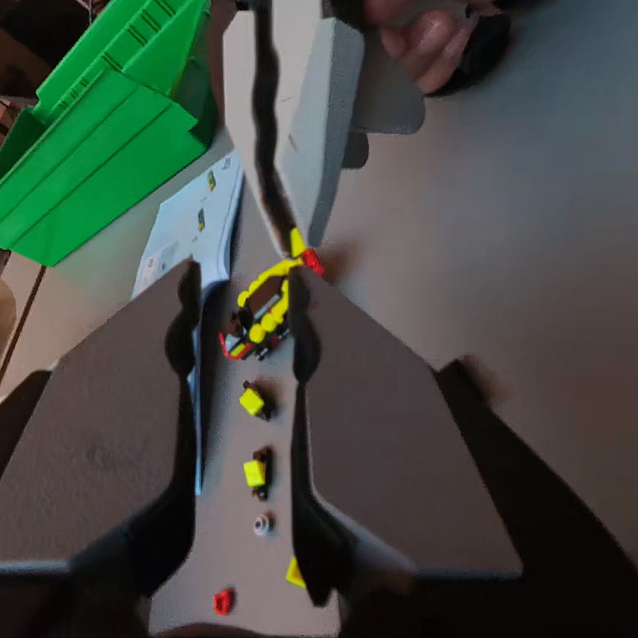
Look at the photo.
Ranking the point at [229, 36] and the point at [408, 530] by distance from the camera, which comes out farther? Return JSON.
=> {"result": "point at [229, 36]"}
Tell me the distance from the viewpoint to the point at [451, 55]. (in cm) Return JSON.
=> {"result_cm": 22.7}
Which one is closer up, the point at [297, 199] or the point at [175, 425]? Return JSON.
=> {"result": "point at [175, 425]"}
